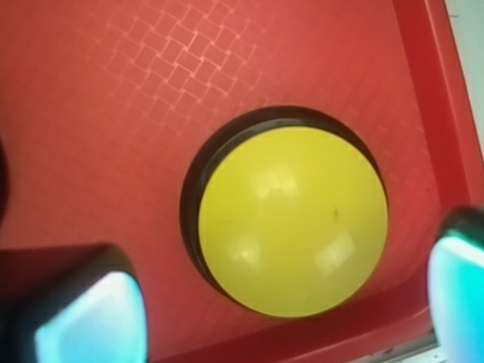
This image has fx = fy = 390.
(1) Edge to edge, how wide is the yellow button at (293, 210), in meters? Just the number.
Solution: 0.068
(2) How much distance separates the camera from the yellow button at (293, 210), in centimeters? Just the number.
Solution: 13.6
